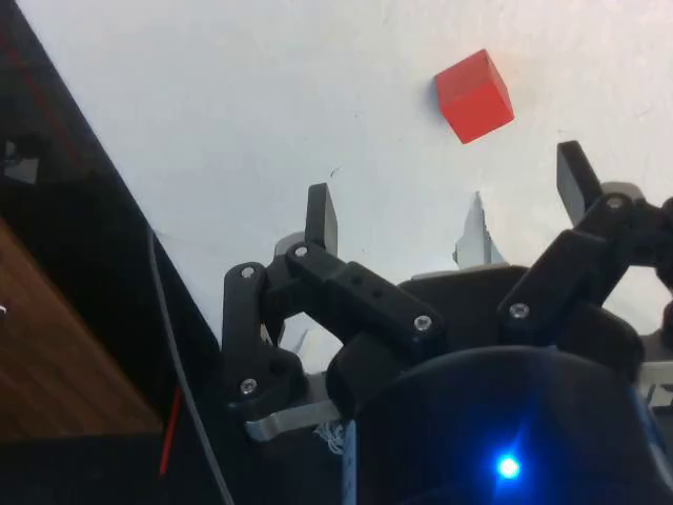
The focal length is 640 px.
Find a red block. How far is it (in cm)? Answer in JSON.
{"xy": [474, 96], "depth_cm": 53.5}
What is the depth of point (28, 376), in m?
1.063
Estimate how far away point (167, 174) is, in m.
0.678
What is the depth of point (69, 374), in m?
1.057
